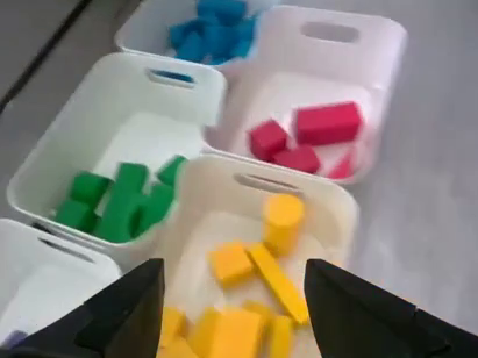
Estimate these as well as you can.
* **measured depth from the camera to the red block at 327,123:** 36.4 cm
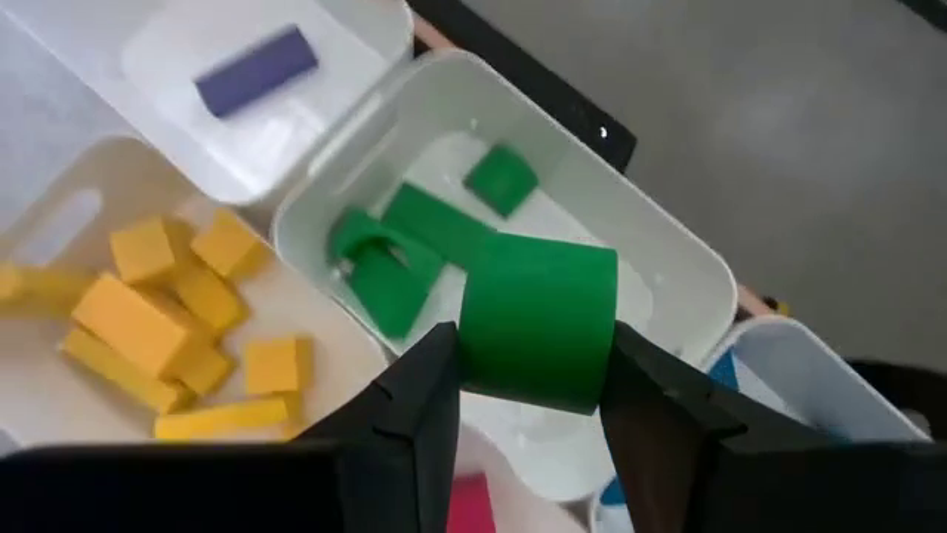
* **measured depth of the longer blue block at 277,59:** 30.7 cm
